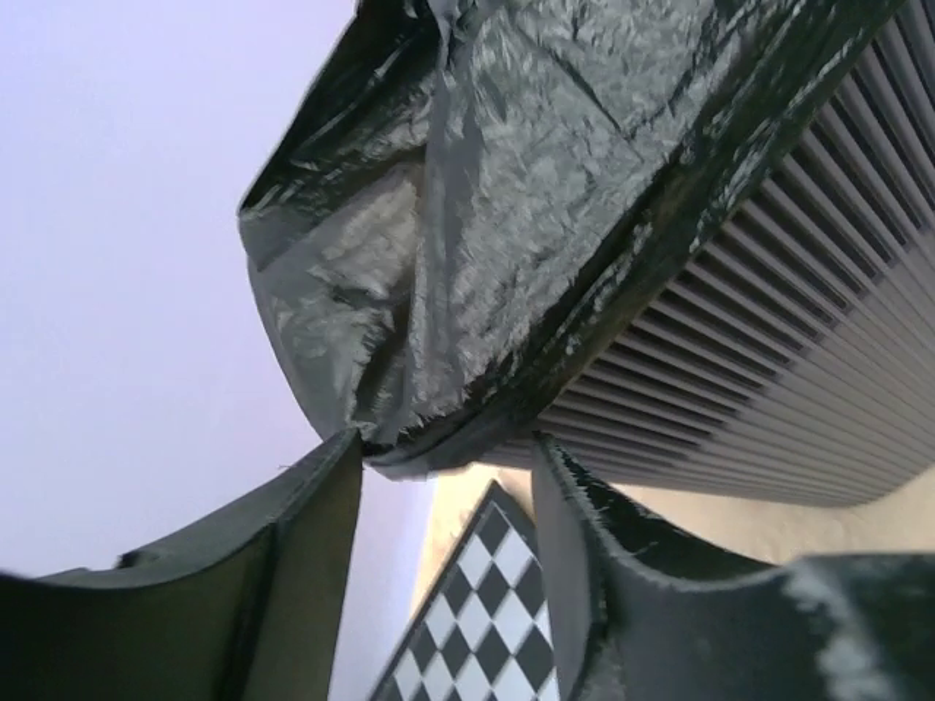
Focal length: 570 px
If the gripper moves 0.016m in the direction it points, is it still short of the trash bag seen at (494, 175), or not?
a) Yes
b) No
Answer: a
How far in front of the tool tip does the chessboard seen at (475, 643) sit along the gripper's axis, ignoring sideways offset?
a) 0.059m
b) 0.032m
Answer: a
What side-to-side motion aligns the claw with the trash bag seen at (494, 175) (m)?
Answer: right 0.012m
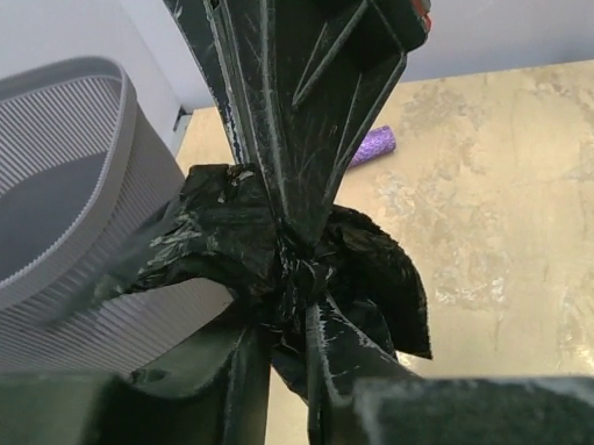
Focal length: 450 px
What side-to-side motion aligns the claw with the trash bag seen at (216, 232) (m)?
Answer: left 0.013m
